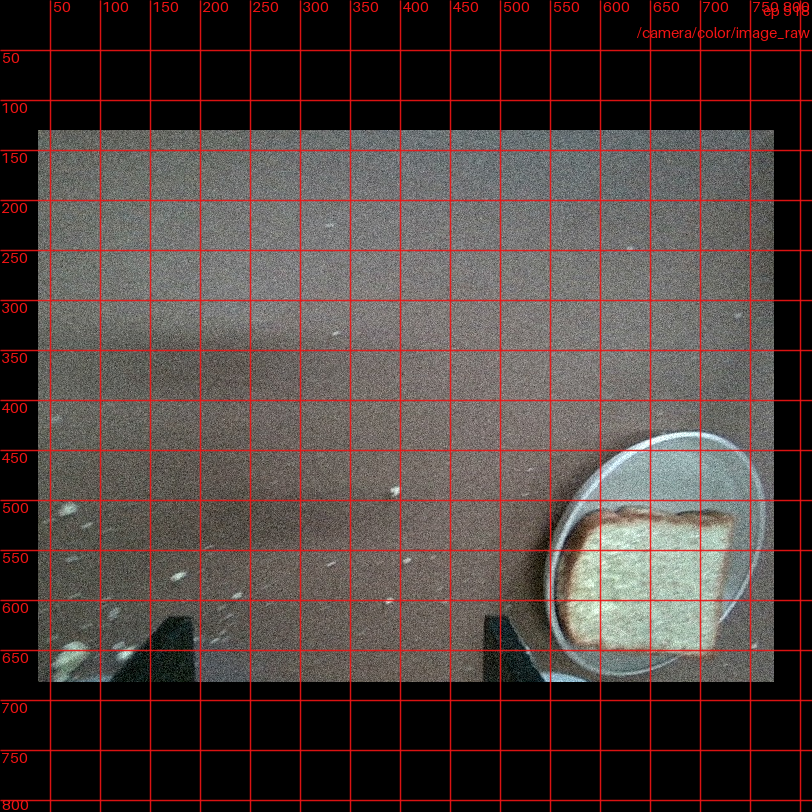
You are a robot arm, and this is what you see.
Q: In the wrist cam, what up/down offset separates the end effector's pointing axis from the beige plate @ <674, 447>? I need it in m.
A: up: 0.040
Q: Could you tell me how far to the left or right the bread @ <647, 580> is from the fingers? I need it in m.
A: right: 0.220
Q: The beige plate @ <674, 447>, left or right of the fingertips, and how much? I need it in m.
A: right: 0.235
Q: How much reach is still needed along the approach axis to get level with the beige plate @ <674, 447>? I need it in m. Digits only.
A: 0.204
